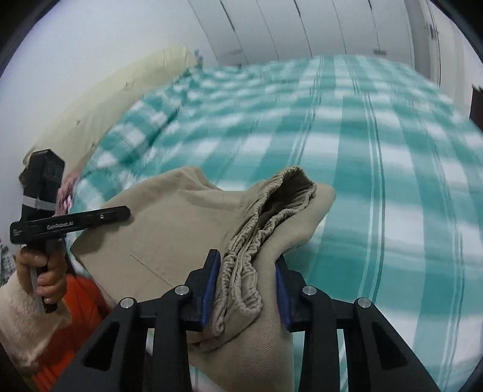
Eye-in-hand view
Along the optical axis, the cream headboard near column 120, row 99 is offset behind point column 207, row 131 by 11 in.
Along the optical axis, point column 196, row 62 is offset behind point column 325, row 266 by 44 in.
Along the optical axis, the checked bed near column 378, row 151 is offset behind point column 313, row 269 by 3 in.
Along the optical axis, point column 113, row 83 is offset behind point column 330, row 172 by 18 in.
